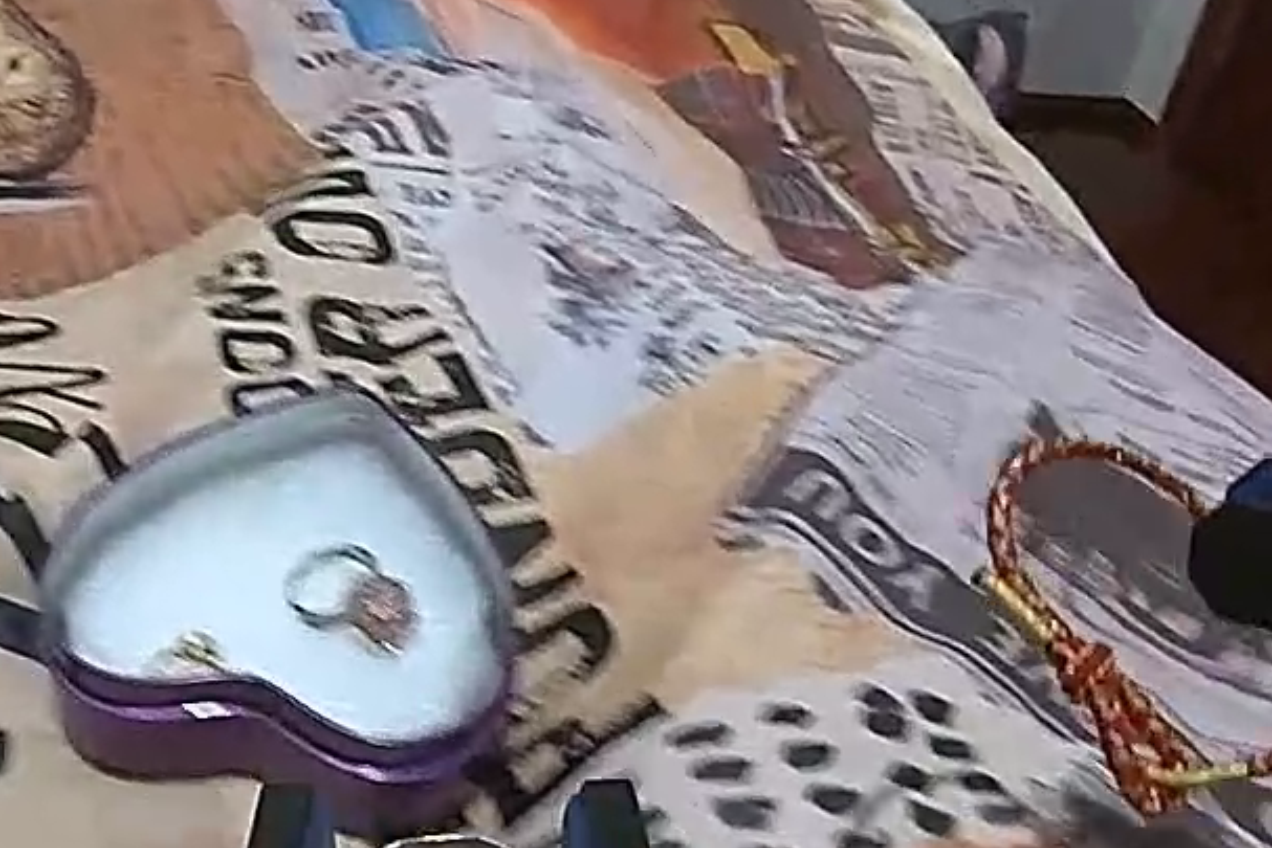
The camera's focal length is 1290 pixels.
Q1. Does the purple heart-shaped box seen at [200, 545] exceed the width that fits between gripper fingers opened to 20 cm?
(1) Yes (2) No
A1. (2) No

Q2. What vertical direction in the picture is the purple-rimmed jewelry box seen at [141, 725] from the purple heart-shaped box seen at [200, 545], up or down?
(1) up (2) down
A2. (2) down

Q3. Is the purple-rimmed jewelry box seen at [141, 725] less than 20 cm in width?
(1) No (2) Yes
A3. (2) Yes

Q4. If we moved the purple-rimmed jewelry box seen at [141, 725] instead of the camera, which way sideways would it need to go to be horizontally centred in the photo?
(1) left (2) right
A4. (2) right

